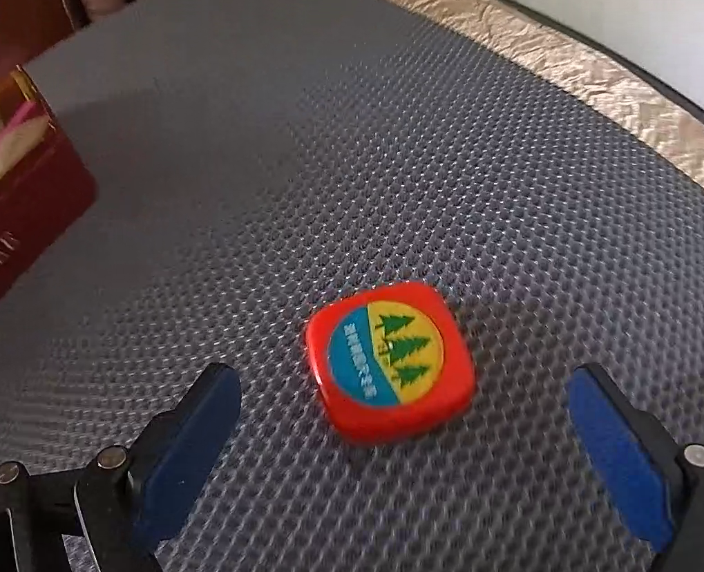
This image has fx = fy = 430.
Prompt: How far is the red square tile at column 389, row 363 from where the picture was taken?
1: 1.9 cm 2: 6.7 cm 3: 3.6 cm 4: 12.5 cm
Response: 4

Prompt: From this vantage point, how far off is the surface at column 183, row 206?
1: 13.4 cm 2: 30.6 cm 3: 20.3 cm
Response: 3

Prompt: Which is closer: the surface at column 170, row 320, the surface at column 249, row 4?
1: the surface at column 170, row 320 2: the surface at column 249, row 4
Response: 1

Prompt: Checking: how far is the surface at column 170, row 320 from the red square tile at column 389, row 363?
1: 6.1 cm 2: 9.9 cm
Response: 2

Prompt: Give the depth of the surface at column 164, row 315 relative to the camera.
1: 17.2 cm 2: 29.8 cm 3: 51.7 cm 4: 9.9 cm
Response: 1

Prompt: The surface at column 183, row 206 and the surface at column 164, row 315: distance?
1: 6.1 cm 2: 9.1 cm
Response: 1

Prompt: What depth does the camera see the surface at column 346, row 536 at?
1: 2.8 cm 2: 5.8 cm 3: 12.3 cm 4: 25.8 cm
Response: 3

